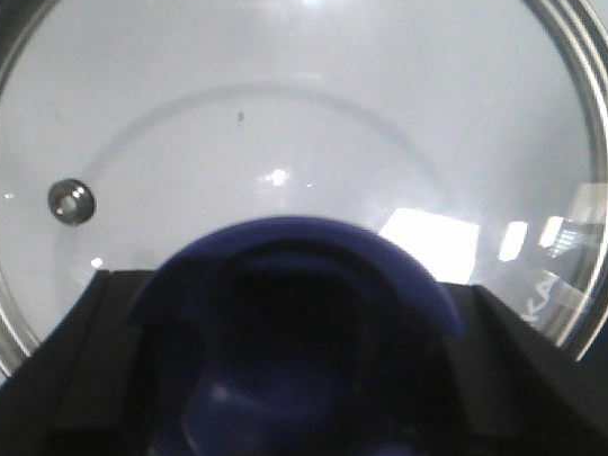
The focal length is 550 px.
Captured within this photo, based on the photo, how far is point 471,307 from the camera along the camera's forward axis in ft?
0.335

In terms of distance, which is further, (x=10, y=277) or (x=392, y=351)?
(x=10, y=277)

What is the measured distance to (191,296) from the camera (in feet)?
0.310

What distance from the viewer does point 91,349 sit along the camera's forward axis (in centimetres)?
8.5

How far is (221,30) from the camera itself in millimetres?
199

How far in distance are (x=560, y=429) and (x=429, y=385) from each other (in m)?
0.024

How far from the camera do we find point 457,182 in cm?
22.9

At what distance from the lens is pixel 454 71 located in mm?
213

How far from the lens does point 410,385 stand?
9.9 centimetres

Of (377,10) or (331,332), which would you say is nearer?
(331,332)

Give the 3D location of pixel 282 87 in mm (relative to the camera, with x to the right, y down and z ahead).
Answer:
(-8, -54, 209)

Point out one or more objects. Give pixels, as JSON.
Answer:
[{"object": "glass lid", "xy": [268, 92]}]

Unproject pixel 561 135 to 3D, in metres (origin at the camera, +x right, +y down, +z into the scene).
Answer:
(0.104, -0.038, 0.226)

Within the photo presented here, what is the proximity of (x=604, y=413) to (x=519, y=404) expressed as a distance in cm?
1.3

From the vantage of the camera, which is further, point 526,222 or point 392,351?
point 526,222

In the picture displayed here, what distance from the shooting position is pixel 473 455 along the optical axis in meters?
0.080

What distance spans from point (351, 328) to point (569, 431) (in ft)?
0.123

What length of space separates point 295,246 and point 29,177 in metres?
0.157
